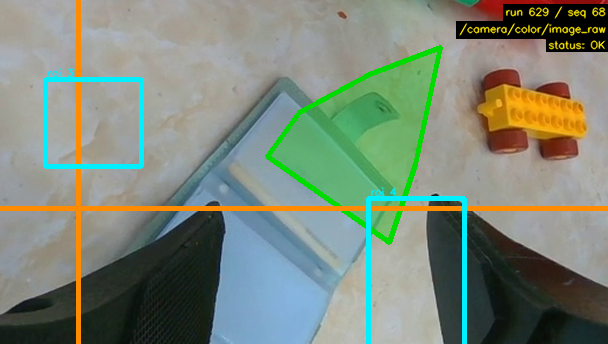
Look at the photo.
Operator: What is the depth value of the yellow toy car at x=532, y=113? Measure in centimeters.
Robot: approx. 36.7 centimetres
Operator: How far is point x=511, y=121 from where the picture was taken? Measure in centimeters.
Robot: approx. 35.9 centimetres
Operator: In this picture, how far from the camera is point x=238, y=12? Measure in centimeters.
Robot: approx. 29.8 centimetres
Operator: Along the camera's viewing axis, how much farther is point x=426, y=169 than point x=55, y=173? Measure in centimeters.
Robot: approx. 11.1 centimetres
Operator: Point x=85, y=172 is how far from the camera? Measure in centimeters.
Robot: approx. 24.3 centimetres
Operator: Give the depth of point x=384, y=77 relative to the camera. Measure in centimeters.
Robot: approx. 34.4 centimetres
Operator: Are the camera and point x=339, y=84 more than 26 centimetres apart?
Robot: yes
